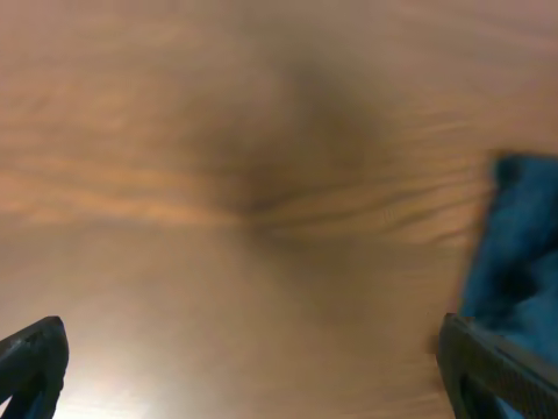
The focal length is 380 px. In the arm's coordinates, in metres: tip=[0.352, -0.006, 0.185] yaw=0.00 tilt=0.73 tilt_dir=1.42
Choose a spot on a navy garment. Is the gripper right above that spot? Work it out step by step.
Navy garment: pixel (522, 300)
Going straight down, the gripper lands at: (214, 330)
Gap right in the image ~ 0.228 m
Gap up in the image ~ 0.022 m
Image right, in the arm's axes = (cos(yaw), sin(yaw)) = (cos(0.00), sin(0.00)) = (1.000, 0.000)
Image up, in the arm's axes = (-sin(yaw), cos(yaw)) = (0.000, 1.000)
Move = gap right * image right + gap up * image up = 0.228 * (1.000, 0.000) + 0.022 * (0.000, 1.000) = (0.228, 0.022) m
New position = tip + move = (0.352, -0.006) + (0.228, 0.022) = (0.580, 0.016) m
Distance to move = sqrt(0.228**2 + 0.022**2) = 0.229 m
Lined up (within 0.02 m)? 0.229 >= 0.02, so no
